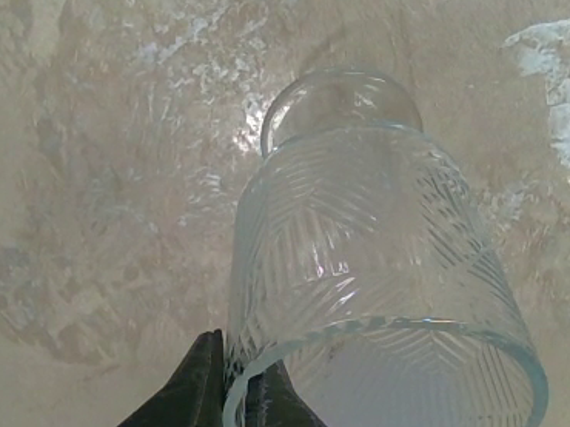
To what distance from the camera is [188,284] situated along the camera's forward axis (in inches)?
11.02

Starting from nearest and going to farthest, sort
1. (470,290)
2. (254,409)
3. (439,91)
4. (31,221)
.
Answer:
(254,409), (470,290), (439,91), (31,221)

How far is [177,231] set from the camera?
0.888 ft

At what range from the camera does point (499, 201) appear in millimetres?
245

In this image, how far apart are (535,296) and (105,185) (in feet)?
0.636

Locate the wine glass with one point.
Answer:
(378,258)

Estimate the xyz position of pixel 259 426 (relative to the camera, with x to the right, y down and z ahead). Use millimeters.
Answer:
(-4, 31, 86)

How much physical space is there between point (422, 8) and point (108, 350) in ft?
0.708

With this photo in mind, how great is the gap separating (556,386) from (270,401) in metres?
0.222

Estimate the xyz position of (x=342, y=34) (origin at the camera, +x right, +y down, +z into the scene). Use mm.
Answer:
(22, -67, 231)

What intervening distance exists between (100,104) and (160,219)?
5.6 cm

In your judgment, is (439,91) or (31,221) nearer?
(439,91)

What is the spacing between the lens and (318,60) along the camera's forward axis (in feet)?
0.772

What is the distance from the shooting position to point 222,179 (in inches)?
10.20

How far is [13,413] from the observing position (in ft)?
1.075

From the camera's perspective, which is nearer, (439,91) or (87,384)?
(439,91)

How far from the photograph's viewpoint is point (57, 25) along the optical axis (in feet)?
0.802

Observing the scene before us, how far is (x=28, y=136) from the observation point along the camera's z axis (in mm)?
264
